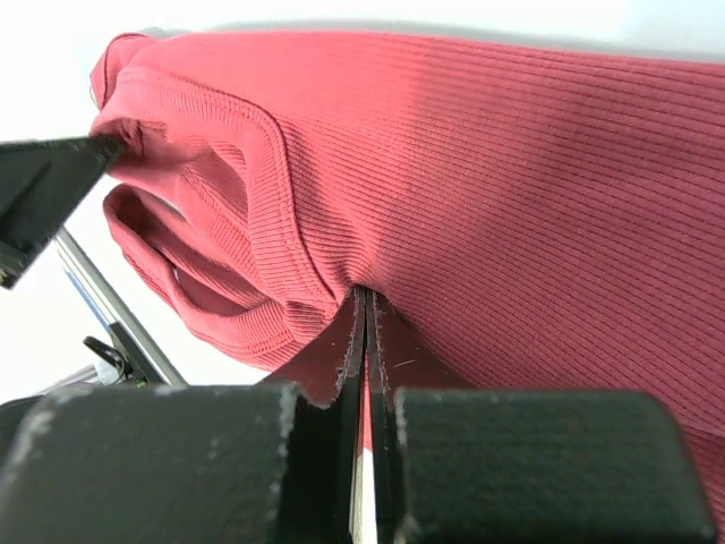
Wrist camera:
Which is closer: the surface at (184, 30), the surface at (647, 183)? The surface at (647, 183).
For the surface at (352, 201) and the surface at (638, 75), which is farther from the camera? The surface at (352, 201).
Compute the depth of the surface at (610, 354) in camera coordinates. (in inches) 4.5in.
For the surface at (658, 17) and the surface at (161, 525), which is farther from the camera? The surface at (658, 17).
